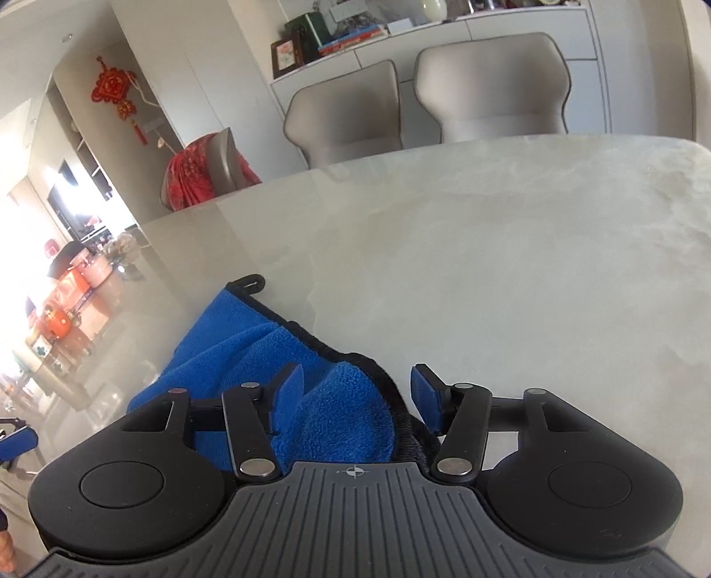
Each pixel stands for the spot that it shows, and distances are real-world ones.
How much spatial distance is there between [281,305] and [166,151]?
10.828 ft

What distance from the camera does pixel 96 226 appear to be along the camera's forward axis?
2945mm

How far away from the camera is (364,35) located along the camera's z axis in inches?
40.74

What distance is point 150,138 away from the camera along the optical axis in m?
2.49

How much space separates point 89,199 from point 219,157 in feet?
9.65

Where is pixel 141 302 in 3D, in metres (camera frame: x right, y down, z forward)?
(-0.345, 0.012, 0.449)

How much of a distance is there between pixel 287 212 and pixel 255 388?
38.9 centimetres

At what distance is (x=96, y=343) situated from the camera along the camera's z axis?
1.392ft

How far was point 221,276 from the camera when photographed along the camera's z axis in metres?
0.39

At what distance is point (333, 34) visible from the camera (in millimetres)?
1199

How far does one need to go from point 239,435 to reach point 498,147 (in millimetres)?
432

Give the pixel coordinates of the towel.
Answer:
[311, 400]

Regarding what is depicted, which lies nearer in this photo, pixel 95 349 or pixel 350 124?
pixel 95 349

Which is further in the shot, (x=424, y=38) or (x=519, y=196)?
(x=424, y=38)

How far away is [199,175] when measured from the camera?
1117 mm

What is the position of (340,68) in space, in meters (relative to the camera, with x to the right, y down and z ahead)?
(-0.068, -0.843, 1.036)

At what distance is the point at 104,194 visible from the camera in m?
2.45

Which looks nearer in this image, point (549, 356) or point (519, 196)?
point (549, 356)
